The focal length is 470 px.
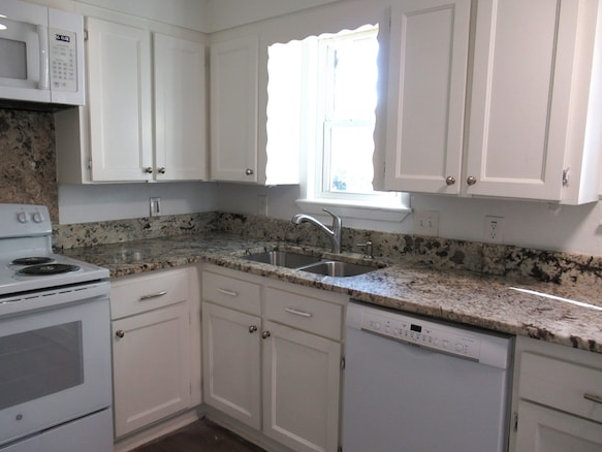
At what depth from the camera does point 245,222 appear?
3.07 m

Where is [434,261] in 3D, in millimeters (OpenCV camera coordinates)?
(631, 169, 2232)

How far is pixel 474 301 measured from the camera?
5.33 feet

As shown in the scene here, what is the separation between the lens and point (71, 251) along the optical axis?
2.44 meters

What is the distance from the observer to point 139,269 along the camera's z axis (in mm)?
2128

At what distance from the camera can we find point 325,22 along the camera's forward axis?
2329mm

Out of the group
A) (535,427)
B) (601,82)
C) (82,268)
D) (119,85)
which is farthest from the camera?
(119,85)

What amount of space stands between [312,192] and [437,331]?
142 cm

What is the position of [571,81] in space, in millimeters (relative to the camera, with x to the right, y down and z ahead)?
(908, -487, 1585)

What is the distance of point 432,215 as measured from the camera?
225 cm

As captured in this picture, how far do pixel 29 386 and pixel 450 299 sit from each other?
1613mm

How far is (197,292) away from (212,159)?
2.88 feet

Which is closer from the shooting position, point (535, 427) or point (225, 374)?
point (535, 427)

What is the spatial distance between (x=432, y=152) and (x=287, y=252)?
1088mm

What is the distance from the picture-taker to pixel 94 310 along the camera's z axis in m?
1.95

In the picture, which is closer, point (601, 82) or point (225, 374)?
point (601, 82)

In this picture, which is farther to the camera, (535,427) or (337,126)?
(337,126)

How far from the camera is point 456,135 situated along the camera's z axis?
6.01ft

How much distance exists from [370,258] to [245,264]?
626 millimetres

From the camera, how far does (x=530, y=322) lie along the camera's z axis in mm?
1424

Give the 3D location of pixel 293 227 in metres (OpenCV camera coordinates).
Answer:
(-0.04, 0.01, 2.78)

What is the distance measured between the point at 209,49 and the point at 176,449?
227cm

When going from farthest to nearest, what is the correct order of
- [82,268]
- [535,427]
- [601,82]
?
[82,268], [601,82], [535,427]
